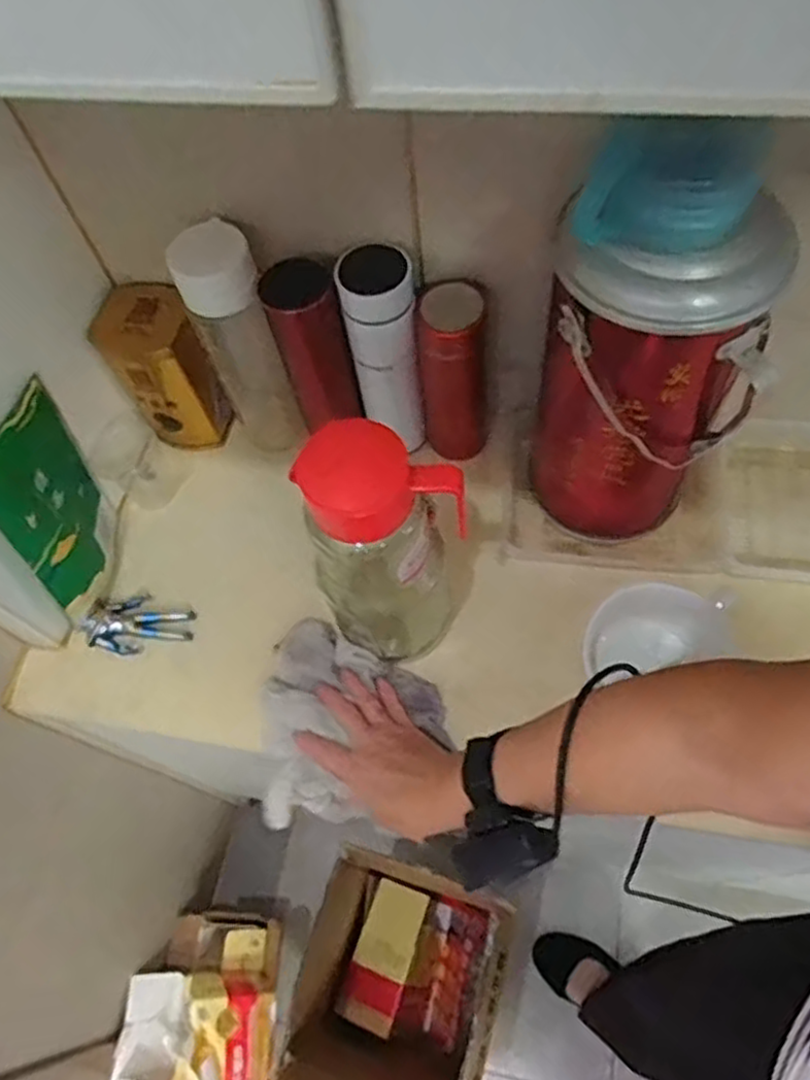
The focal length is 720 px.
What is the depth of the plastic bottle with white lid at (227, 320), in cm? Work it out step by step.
Edge pixels: (193, 225), (295, 446)
Real size ~ 23.4 cm
Size in pixels = sqrt((295 - 193)**2 + (446 - 225)**2) = 243 px
Distance = focal length * real size / size in pixels = 720 * 23.4 / 243 = 69.3 cm
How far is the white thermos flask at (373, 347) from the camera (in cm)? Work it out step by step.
Edge pixels: (391, 245), (409, 452)
Real size ~ 19.6 cm
Size in pixels = sqrt((409 - 391)**2 + (452 - 245)**2) = 208 px
Distance = focal length * real size / size in pixels = 720 * 19.6 / 208 = 67.8 cm
